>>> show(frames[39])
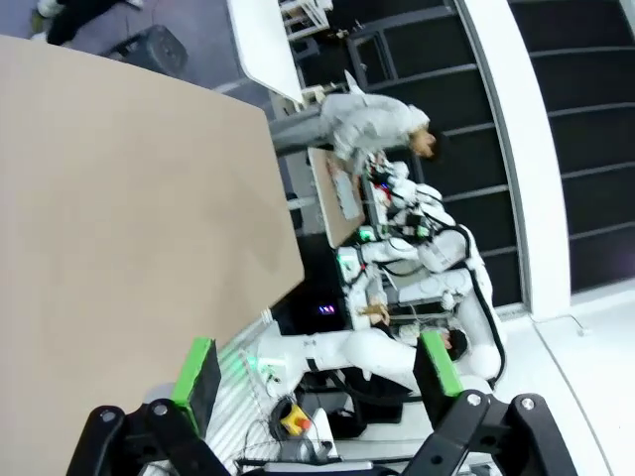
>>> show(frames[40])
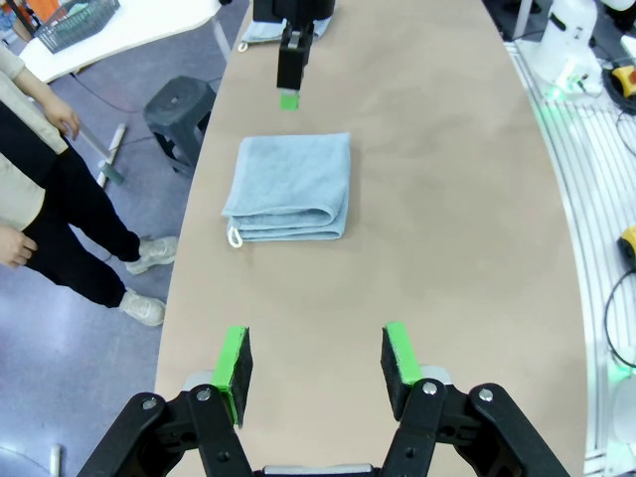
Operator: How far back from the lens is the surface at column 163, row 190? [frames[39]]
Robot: In camera coordinates, the surface at column 163, row 190 has a depth of 625 mm.
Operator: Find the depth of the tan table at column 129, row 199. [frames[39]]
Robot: Relative to the camera, the tan table at column 129, row 199 sits at a depth of 539 mm.
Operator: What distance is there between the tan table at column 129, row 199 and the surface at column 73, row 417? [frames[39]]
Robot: The distance of the tan table at column 129, row 199 from the surface at column 73, row 417 is about 352 mm.
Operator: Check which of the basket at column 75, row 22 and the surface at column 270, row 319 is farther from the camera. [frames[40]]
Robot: Comparing the surface at column 270, row 319 and the basket at column 75, row 22, the more distant object is the basket at column 75, row 22.
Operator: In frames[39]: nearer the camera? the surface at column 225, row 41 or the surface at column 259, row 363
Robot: Comparing how far the surface at column 225, row 41 and the surface at column 259, row 363 are from the camera, the nearer is the surface at column 259, row 363.
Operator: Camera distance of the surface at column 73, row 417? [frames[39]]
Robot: The surface at column 73, row 417 lies at roughly 353 mm from the camera.
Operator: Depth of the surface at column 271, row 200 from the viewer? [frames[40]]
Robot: The range from the camera to the surface at column 271, row 200 is 522 mm.
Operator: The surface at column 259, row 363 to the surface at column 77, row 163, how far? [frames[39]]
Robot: The surface at column 259, row 363 and the surface at column 77, row 163 sit about 793 mm from each other.
